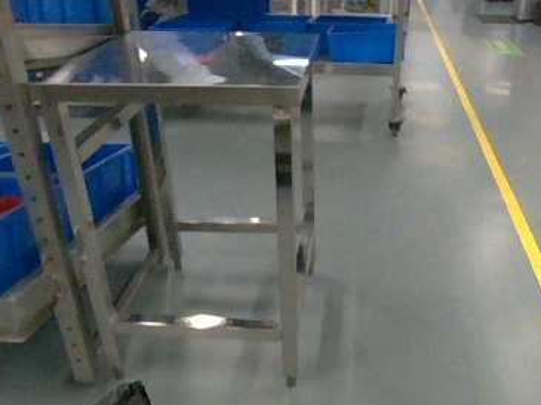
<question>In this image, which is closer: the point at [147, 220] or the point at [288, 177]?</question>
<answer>Pretty sure it's the point at [288, 177].</answer>
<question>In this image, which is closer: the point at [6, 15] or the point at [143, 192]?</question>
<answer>Pretty sure it's the point at [6, 15].</answer>
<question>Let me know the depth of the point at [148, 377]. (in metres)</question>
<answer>That's 1.60 m.</answer>
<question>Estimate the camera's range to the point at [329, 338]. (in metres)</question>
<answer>Maybe 1.72 m.</answer>
